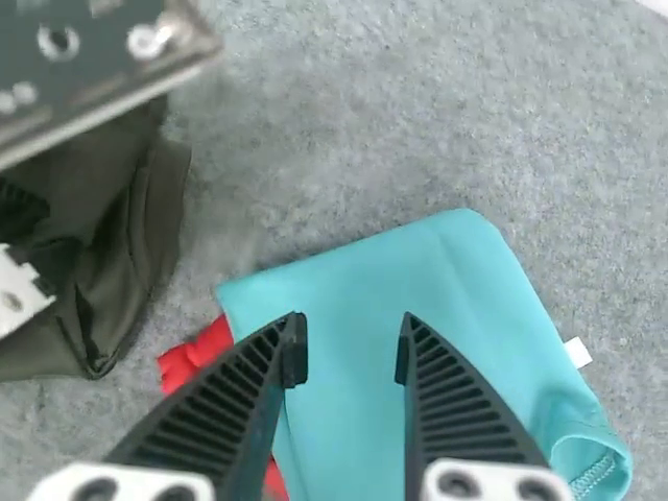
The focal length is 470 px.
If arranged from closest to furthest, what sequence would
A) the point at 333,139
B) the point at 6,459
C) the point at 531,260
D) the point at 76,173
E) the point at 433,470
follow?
1. the point at 433,470
2. the point at 76,173
3. the point at 6,459
4. the point at 333,139
5. the point at 531,260

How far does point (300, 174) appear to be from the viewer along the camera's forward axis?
27.6cm

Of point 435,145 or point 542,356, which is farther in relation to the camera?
point 435,145

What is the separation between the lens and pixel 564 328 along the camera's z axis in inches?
12.94

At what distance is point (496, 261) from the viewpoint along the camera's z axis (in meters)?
0.241

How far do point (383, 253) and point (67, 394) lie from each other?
16.6 centimetres

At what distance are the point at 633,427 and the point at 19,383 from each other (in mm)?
385

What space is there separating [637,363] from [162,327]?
0.329 meters

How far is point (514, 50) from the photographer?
0.344m

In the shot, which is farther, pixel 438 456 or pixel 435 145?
pixel 435 145

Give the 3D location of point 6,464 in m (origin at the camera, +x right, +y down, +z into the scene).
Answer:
(-0.155, 0.098, 0.214)

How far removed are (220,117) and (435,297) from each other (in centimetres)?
15.5

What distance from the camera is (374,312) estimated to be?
0.222m

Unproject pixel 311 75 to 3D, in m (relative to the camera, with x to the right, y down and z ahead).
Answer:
(-0.020, -0.107, 0.287)

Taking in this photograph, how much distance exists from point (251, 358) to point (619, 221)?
1.112 feet

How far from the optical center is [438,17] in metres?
0.325

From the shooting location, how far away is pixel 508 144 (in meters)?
0.332

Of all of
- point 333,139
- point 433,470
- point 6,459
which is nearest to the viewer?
point 433,470

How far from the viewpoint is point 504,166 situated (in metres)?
0.329

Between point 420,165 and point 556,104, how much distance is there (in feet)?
0.425

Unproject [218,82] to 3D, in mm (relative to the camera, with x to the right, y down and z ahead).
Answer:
(-71, -95, 268)

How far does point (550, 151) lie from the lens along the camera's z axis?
0.344 m

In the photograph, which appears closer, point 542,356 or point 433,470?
point 433,470
